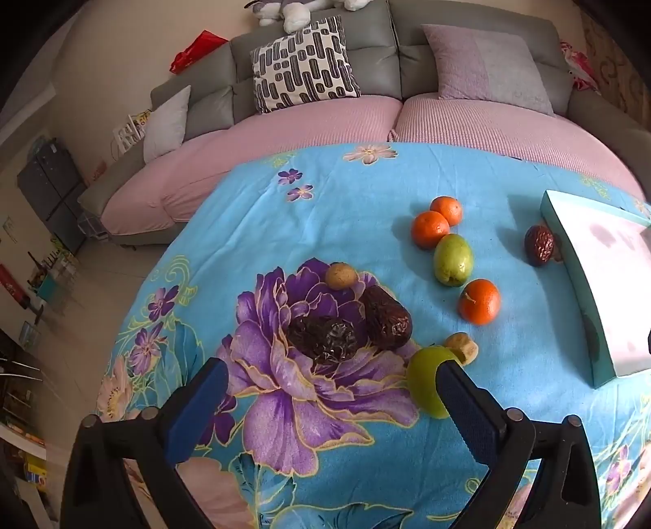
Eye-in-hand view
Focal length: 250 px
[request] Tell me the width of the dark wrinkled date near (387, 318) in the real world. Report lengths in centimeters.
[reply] 3.1 centimeters
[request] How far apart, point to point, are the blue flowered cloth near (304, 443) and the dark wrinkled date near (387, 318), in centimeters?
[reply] 10.9 centimeters
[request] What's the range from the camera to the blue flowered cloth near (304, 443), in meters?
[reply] 0.155 meters
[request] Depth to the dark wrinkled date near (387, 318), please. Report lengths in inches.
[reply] 6.7 inches
